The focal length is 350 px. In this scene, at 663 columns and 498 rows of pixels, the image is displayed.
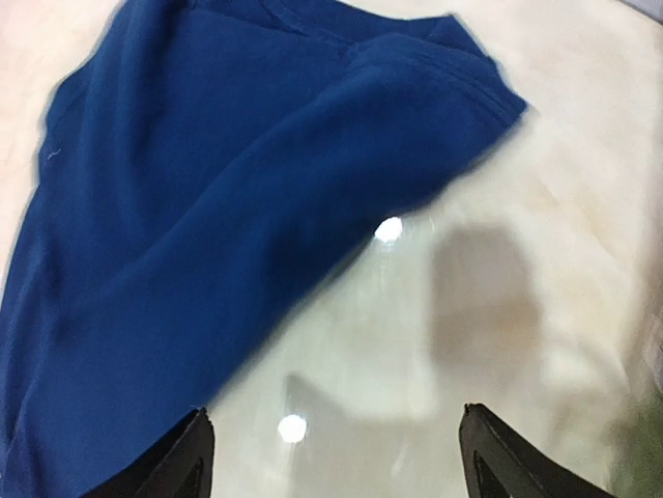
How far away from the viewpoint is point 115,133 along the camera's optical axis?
16.9 cm

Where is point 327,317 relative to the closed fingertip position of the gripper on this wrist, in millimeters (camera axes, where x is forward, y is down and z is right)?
(49, -24, -3)

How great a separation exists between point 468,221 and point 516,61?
74 mm

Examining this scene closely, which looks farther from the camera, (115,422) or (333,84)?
(115,422)

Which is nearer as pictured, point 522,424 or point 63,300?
point 522,424

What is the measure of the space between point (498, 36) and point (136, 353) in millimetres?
235

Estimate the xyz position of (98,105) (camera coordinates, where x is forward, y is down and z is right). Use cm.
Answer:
(17.7, -9.0, -14.8)

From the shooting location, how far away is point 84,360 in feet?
0.569

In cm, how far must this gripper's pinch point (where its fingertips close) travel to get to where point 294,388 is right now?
5.7

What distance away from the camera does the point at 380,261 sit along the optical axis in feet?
0.450

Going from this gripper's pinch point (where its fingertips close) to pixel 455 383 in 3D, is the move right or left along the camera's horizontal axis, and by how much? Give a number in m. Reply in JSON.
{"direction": "right", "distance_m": 0.047}

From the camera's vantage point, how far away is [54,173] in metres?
0.190

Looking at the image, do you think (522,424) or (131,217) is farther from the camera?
(131,217)

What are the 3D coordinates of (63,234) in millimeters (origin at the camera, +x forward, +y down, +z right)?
(182, -8, -174)

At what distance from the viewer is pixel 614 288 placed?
0.111m

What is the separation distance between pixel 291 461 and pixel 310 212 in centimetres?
11.6

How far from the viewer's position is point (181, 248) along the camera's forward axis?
0.157 metres

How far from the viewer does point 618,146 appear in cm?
11.0

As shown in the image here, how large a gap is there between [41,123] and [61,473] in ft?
0.937

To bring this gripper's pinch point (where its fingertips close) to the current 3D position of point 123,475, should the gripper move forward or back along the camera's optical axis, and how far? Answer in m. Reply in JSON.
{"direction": "back", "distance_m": 0.038}

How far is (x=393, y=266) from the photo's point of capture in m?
0.136

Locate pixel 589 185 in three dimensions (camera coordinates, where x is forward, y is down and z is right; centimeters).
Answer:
(11.4, -2.5, 10.3)

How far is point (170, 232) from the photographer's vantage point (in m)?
0.159

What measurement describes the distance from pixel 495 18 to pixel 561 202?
3.43 inches

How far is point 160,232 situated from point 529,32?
0.651 ft
